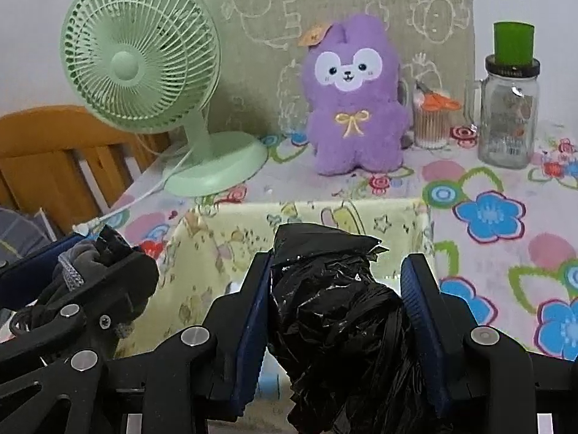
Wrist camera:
If you widened the canvas to add room next to the green desk fan seen at (139, 43) on the side away from the purple plush toy seen at (358, 121), which edge would you extend, left or right?
Answer:
left
Suppose the right arm holds the purple plush toy seen at (358, 121) and the left arm holds the green cap seen at (511, 37), each across its width. Which arm has its fingers closer together, right arm or left arm?
Answer:
left arm
If the camera swivels sideways, in which direction, left or right, is the green cap seen at (511, 37) lost before it is ever centred?
Answer:
left
Working left-to-right across the frame, which of the purple plush toy seen at (358, 121) and the green desk fan seen at (139, 43) gets handled last, the purple plush toy seen at (358, 121) or the green desk fan seen at (139, 43)?
Answer:
the purple plush toy
Someone sharing the camera's viewpoint is told to glance toward the green cap seen at (511, 37). With 12 o'clock straight ahead, should they glance nearer 3 o'clock or 9 o'clock?
Answer:
3 o'clock
